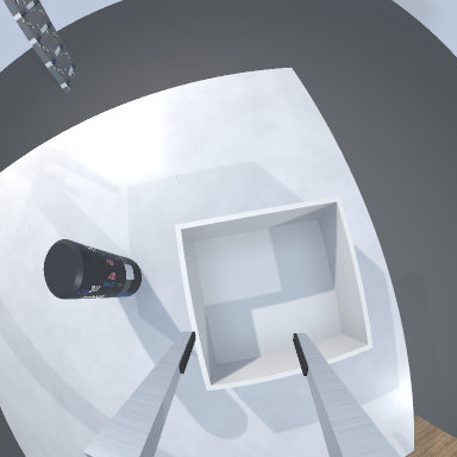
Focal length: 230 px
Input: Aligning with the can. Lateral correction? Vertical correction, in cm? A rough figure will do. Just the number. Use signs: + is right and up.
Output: (-13, +2)
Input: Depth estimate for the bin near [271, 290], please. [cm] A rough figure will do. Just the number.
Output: 28
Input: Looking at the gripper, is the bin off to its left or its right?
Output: right
